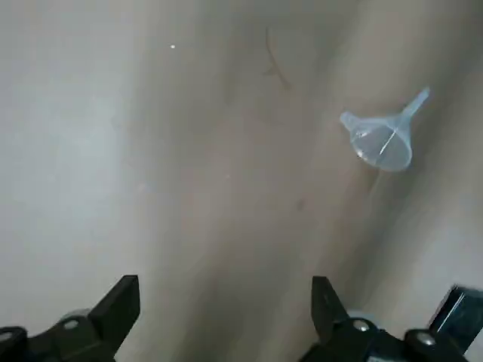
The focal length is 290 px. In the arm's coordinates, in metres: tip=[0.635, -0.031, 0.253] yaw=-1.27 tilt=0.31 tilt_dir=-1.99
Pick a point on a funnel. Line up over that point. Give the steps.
Funnel: at (381, 139)
Spot straight below the gripper: (194, 163)
Gap right in the image: about 0.280 m
Gap up in the image: about 0.019 m
Image right, in the arm's axes = (cos(yaw), sin(yaw)) = (cos(-1.27), sin(-1.27)) = (0.296, -0.955)
Image up, in the arm's axes = (-sin(yaw), cos(yaw)) = (0.955, 0.296)
Move = gap right * image right + gap up * image up = 0.280 * (0.296, -0.955) + 0.019 * (0.955, 0.296) = (0.101, -0.262) m
Goal = tip + move = (0.635, -0.031) + (0.101, -0.262) = (0.736, -0.293) m
Distance to move = sqrt(0.101^2 + (-0.262)^2) = 0.281 m
Already lined up (within 0.02 m)? 0.281 >= 0.02, so no
